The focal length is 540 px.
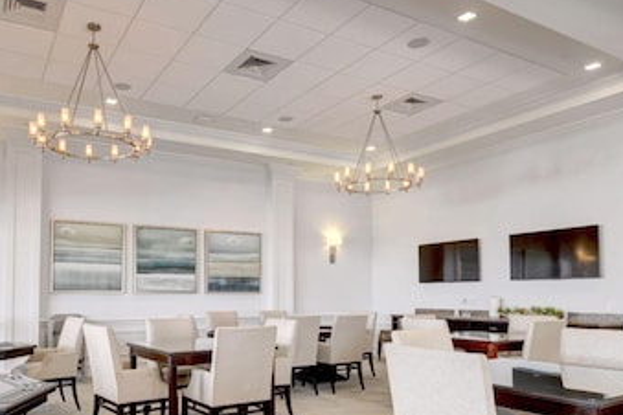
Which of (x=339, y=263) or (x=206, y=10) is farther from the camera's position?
(x=339, y=263)

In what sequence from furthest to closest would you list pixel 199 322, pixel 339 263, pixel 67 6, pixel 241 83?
pixel 339 263, pixel 199 322, pixel 241 83, pixel 67 6

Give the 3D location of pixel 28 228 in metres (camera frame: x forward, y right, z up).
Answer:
(6.75, -3.77, -0.27)

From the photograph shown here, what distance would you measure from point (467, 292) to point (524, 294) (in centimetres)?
94

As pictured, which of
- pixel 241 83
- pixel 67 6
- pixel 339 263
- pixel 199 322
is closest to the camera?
pixel 67 6

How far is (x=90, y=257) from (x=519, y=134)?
20.7 feet

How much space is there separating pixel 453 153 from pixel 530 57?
3.08m

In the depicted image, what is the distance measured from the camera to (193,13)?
188 inches

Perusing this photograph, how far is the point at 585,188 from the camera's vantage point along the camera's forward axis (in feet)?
25.4

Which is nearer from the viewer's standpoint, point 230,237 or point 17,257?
point 17,257

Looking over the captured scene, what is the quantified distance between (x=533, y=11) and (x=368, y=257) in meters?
6.44

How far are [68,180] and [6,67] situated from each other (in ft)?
7.31

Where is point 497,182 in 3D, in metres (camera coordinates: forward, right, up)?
(8.85, 2.75, 0.32)

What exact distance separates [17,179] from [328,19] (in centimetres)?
455

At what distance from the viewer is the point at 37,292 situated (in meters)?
6.64

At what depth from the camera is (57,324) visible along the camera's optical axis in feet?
22.2

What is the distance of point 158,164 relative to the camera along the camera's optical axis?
8.28 meters

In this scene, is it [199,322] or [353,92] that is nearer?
[353,92]

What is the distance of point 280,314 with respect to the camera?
7739 millimetres

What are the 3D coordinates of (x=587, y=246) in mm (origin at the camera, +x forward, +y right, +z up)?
(7513, 3470, -564)

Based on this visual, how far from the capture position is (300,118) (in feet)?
24.9

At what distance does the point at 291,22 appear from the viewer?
5.05 meters

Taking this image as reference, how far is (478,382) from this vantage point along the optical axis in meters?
2.30
